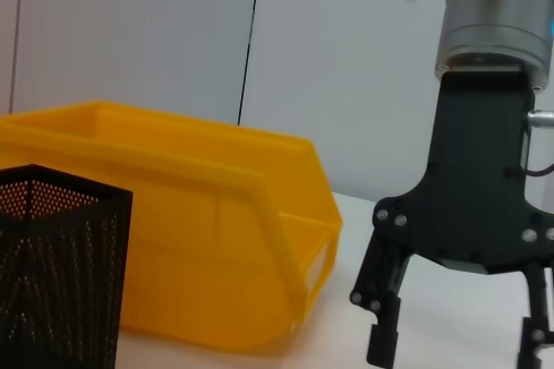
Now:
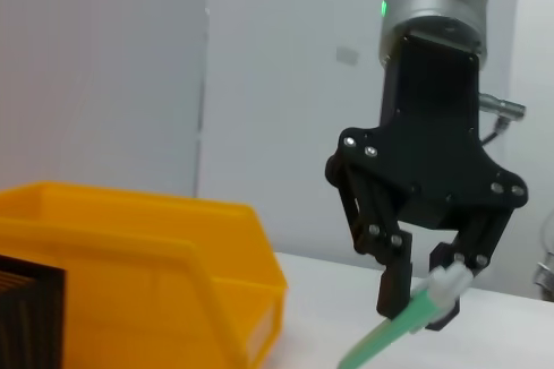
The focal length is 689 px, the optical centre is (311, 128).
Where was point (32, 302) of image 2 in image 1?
[99, 223]
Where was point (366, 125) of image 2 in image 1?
[420, 64]
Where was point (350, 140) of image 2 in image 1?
moved
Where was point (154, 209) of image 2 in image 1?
[210, 136]
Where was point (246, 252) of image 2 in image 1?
[302, 187]
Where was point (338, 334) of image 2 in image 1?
hidden
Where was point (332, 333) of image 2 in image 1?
hidden
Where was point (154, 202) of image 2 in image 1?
[211, 128]
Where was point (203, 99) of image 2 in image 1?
[252, 27]
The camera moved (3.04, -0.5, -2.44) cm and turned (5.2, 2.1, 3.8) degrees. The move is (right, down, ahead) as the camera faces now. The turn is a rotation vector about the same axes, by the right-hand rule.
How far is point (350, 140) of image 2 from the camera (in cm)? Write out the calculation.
In image 1: it moved, so can't triangulate
Estimated depth ≈ 33.3 cm
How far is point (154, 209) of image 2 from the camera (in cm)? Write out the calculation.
In image 1: (210, 136)
Lens distortion: small
Without the rotation = (210, 136) rotated by (-5.2, -2.1, -3.8) degrees = (186, 207)
Parallax in x = 186 - 154 = 32 px
Pixels from centre = 186 - 311 = -125 px
Depth = (focal length × move right - pixels from centre × move ahead) / parallax = (689 × 3.04 - (-125) × (-2.44)) / 32 = (2094.56 - 305) / 32 = 1789.56 / 32 = 55.9 cm
